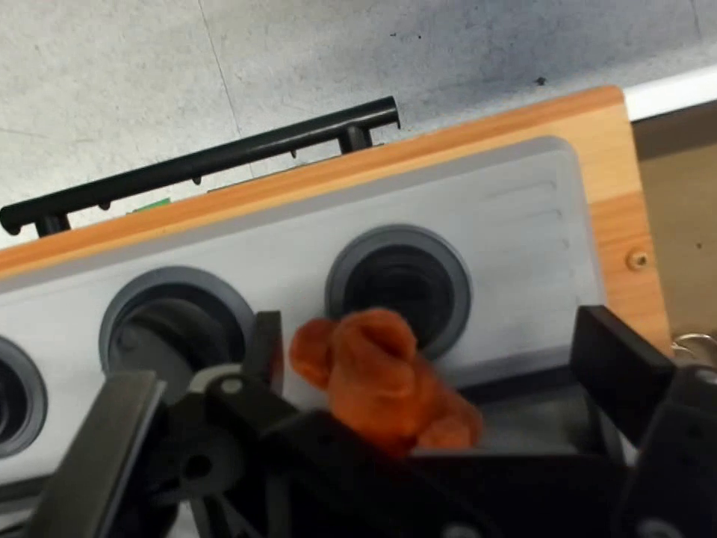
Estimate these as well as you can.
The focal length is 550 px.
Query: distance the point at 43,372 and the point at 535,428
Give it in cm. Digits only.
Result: 17.4
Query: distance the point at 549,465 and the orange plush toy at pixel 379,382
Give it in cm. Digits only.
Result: 5.5
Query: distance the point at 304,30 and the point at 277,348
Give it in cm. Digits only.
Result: 69.7
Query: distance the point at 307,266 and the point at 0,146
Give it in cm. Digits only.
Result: 80.2
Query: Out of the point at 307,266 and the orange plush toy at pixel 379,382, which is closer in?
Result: orange plush toy at pixel 379,382
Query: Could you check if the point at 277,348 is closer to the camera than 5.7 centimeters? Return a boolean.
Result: False
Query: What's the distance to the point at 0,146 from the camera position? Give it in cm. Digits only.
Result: 78.0
